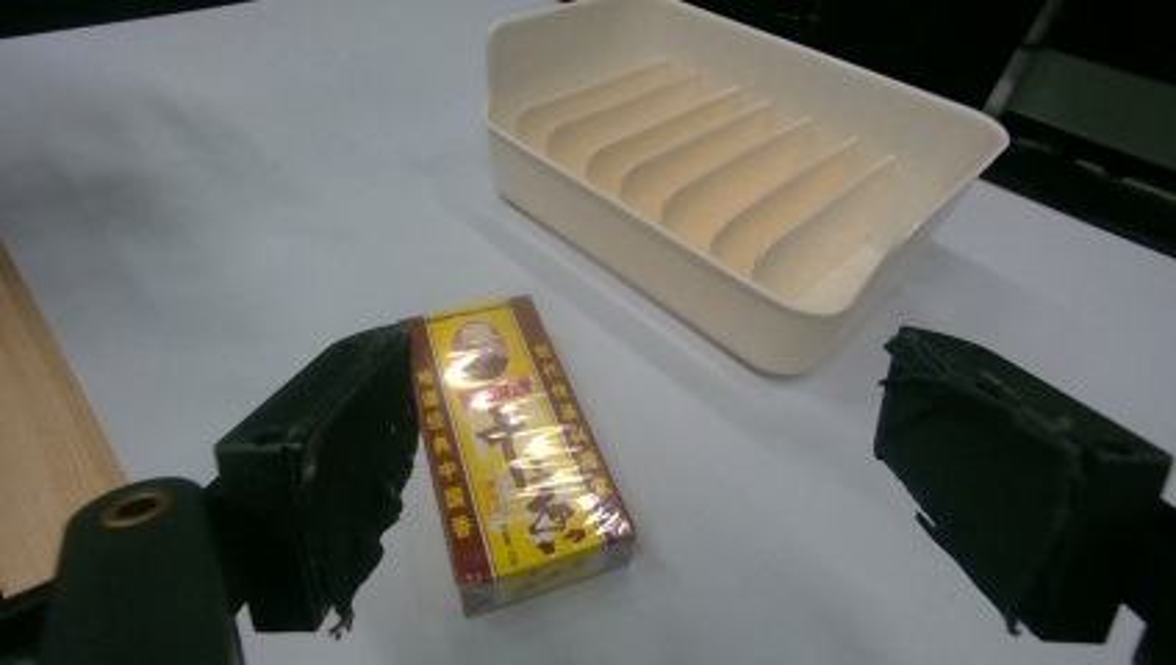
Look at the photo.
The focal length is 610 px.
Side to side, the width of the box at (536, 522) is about 5.8 cm.
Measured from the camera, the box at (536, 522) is 19.3 cm away.
